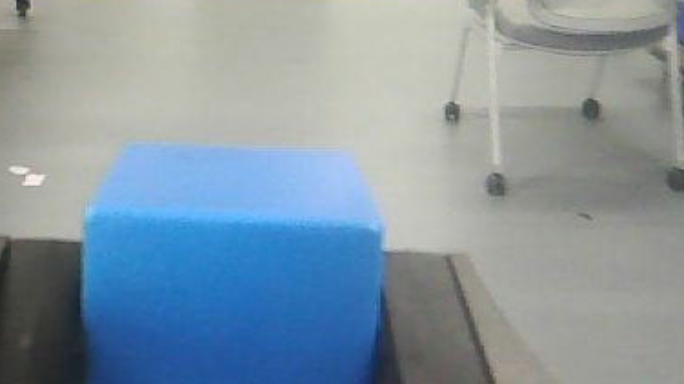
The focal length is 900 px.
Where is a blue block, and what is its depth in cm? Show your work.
Position in the image: (233, 257)
Opposite edges: (85, 311), (377, 324)
Span in pixels = √((377 − 85)² + (324 − 311)²) = 292 px
True span ≈ 3.1 cm
Distance from the camera = focal length × true span / span in pixels = 900 × 3.1 / 292 = 9.6 cm
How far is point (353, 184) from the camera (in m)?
0.10
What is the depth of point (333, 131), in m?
2.64
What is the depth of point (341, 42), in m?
3.38
